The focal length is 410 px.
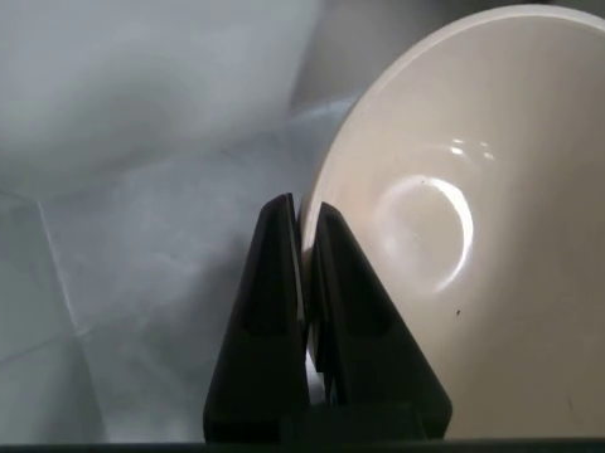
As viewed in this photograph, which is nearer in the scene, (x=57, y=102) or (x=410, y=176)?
(x=410, y=176)

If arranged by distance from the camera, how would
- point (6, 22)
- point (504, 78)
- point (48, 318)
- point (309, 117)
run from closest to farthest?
point (504, 78), point (6, 22), point (48, 318), point (309, 117)

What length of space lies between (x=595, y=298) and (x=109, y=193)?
71.6 cm

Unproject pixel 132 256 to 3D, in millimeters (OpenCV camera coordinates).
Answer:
(-302, 53, 708)

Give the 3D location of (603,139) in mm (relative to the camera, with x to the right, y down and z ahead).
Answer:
(105, -31, 151)

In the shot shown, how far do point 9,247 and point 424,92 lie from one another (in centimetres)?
61.4

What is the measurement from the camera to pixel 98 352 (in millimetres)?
686

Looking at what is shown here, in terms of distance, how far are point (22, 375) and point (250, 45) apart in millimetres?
485

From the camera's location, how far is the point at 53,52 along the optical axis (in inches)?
11.09

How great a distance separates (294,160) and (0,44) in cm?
55.6

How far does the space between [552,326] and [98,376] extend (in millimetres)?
725

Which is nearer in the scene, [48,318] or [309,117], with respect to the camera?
[48,318]

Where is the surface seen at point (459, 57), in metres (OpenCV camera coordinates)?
(0.049, -0.053, 0.133)

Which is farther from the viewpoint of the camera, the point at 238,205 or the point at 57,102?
the point at 238,205

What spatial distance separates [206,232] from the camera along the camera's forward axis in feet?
2.416

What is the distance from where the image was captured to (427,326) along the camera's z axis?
0.174 meters

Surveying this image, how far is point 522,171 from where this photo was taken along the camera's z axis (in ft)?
0.556

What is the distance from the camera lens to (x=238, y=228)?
0.749 metres

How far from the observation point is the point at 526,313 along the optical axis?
0.170m

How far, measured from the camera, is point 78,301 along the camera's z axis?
2.247ft

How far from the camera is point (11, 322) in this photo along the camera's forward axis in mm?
501

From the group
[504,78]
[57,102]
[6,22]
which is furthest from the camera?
[57,102]

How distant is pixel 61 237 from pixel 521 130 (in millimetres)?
730
